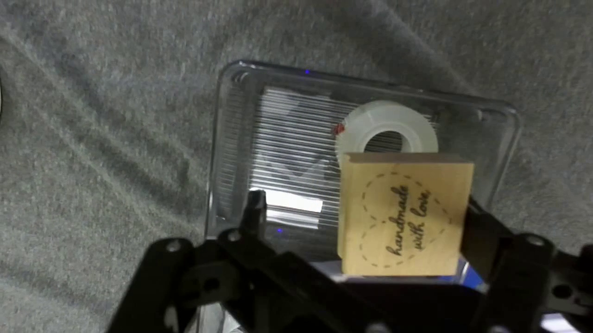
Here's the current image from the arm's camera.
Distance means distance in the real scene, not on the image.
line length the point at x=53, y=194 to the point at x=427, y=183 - 230 millimeters
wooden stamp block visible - yes
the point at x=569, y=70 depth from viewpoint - 188 millimeters
